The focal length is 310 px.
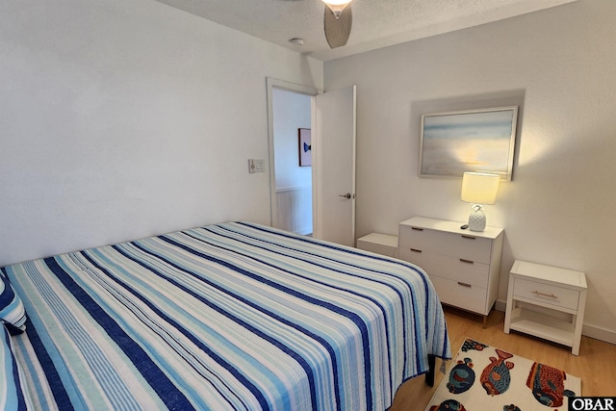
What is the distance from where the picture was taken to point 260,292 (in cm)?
132

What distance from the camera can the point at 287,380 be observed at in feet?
2.73

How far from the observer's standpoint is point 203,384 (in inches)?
31.5

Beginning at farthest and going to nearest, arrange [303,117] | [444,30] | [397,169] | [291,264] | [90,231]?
[303,117] → [397,169] → [444,30] → [90,231] → [291,264]

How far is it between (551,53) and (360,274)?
7.01 feet

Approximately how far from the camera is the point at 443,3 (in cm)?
211

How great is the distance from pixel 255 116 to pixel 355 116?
98cm

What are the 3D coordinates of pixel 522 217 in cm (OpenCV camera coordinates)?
(167, 9, 240)

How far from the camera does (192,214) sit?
2.46 m

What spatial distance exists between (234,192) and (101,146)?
1056 mm

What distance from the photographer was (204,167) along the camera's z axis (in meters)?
2.50

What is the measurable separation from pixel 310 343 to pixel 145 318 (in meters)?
0.62

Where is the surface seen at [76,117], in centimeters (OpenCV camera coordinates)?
(-138, -52, 183)

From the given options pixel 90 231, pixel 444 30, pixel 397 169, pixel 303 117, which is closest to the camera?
pixel 90 231

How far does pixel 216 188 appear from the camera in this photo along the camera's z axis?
2596 millimetres

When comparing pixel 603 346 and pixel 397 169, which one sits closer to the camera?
pixel 603 346

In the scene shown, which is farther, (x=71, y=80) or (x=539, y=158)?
(x=539, y=158)

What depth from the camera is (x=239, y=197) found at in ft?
9.12

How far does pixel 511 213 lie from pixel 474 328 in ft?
3.11

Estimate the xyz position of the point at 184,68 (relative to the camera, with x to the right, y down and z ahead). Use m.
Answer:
(-0.92, -1.02, 2.30)

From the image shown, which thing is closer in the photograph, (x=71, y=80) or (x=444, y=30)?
(x=71, y=80)

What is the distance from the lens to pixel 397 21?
2395mm

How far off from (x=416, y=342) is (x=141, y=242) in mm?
1779
